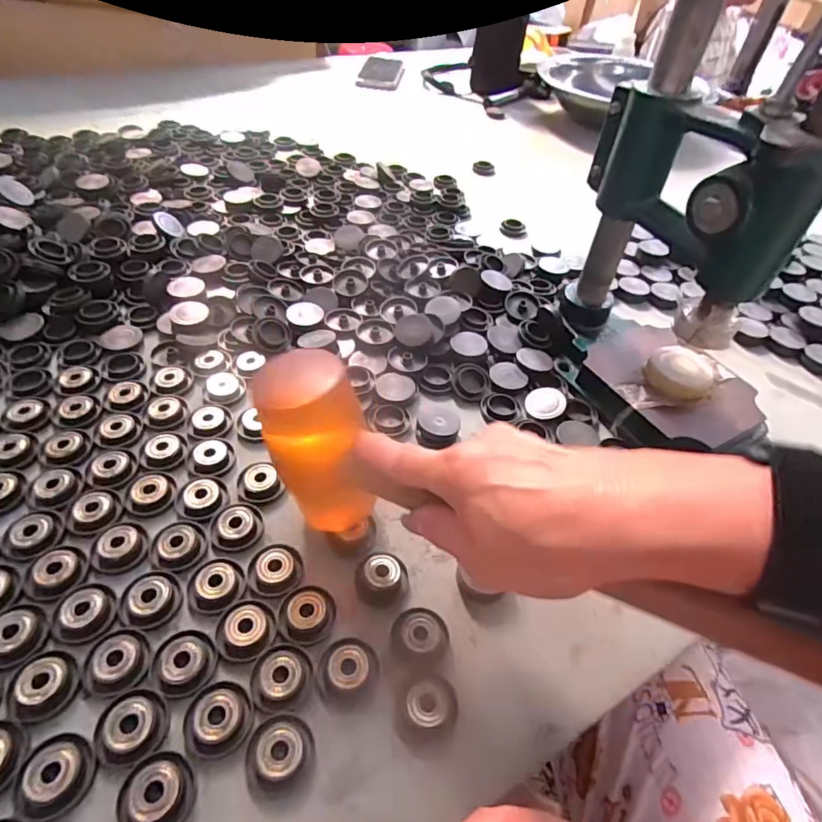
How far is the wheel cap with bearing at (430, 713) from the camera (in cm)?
26.3
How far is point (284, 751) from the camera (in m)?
0.240
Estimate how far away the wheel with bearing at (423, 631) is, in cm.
29.0
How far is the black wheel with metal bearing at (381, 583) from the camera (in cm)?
30.9
